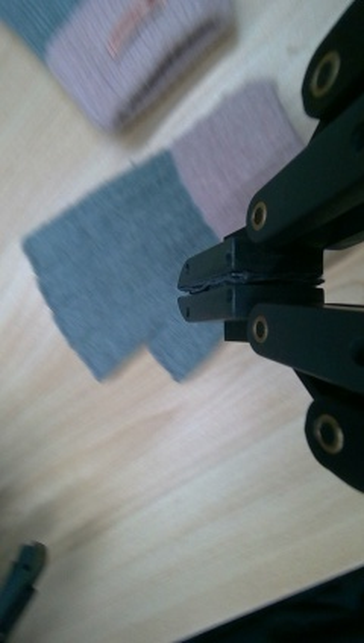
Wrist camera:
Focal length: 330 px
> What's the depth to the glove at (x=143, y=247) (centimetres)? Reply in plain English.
Roughly 17.0 cm.
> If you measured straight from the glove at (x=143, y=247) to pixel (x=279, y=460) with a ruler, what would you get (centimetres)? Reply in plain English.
It's about 13.2 cm.
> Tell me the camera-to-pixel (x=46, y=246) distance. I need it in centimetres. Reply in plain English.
Maybe 18.5 cm.
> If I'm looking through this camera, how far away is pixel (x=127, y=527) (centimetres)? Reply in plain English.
About 20.5 cm from the camera.
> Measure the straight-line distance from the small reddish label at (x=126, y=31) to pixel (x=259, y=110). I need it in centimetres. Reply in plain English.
Around 6.9 cm, point to point.
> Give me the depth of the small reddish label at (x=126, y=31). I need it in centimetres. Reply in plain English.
It's roughly 14.7 cm from the lens.
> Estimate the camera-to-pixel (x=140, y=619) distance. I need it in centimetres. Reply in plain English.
Somewhere near 21.3 cm.
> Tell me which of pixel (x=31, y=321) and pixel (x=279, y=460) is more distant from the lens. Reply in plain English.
That's pixel (x=31, y=321).
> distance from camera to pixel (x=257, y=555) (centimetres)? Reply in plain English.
18.4 cm, roughly.
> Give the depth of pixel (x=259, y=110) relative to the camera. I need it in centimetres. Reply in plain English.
Roughly 15.1 cm.
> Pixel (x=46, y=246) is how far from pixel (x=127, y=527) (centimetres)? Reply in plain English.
Close to 17.8 cm.
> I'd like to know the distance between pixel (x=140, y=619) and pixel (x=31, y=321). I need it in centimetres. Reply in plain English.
I get 20.6 cm.
